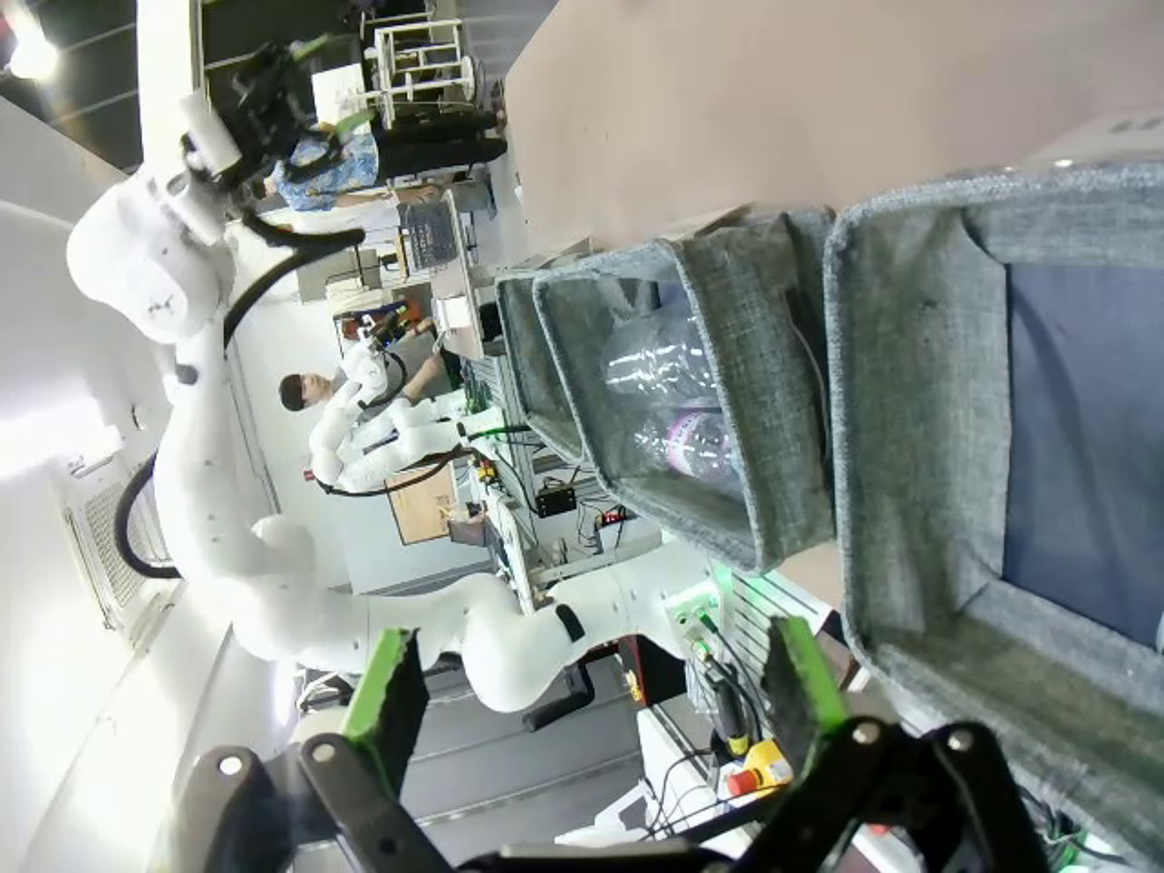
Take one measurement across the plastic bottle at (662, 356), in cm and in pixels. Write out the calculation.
Actual span ≈ 8.3 cm
Endpoints: (662, 308), (662, 404)
Span in pixels = 404 - 308 = 96 px
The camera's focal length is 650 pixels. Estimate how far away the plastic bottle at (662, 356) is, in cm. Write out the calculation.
Depth = focal length × actual span / span in pixels = 650 × 8.3 / 96 = 56.2 cm
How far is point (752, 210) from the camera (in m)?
0.438
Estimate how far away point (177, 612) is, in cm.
298.7
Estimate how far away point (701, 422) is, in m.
0.505
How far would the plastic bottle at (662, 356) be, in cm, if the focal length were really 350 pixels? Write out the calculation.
Depth = focal length × actual span / span in pixels = 350 × 8.3 / 96 = 30.3 cm
